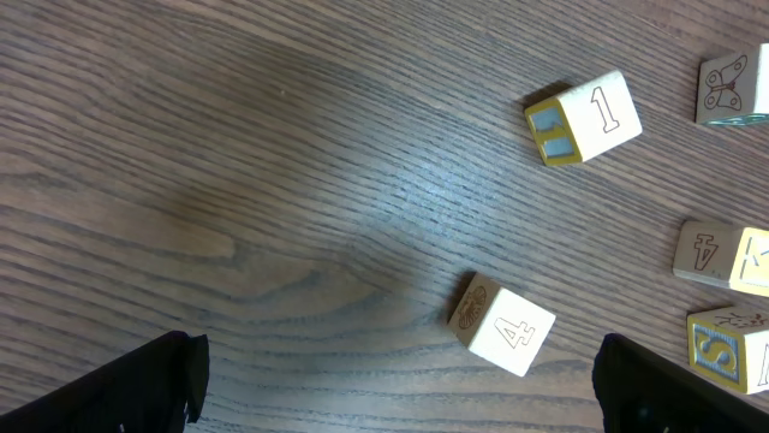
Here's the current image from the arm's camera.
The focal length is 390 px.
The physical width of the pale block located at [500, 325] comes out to 4 centimetres.
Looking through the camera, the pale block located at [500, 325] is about 16 centimetres away.
